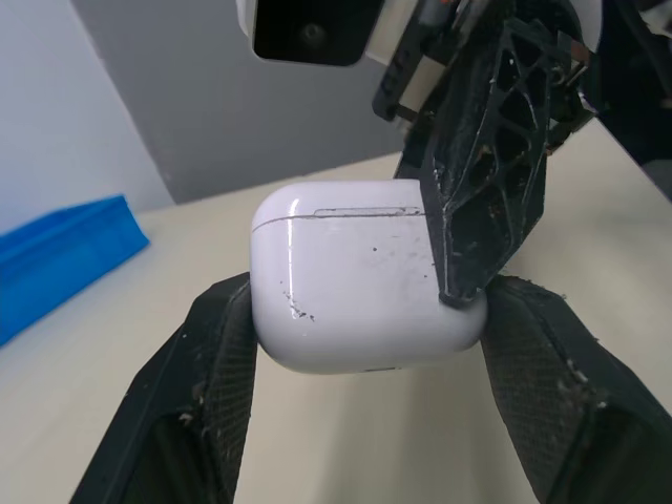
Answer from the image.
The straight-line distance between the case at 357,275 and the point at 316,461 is 132 mm.
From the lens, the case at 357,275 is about 85 mm away.
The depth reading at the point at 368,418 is 194 mm.
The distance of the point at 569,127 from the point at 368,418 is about 147 mm.
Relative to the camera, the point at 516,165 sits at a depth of 87 mm.
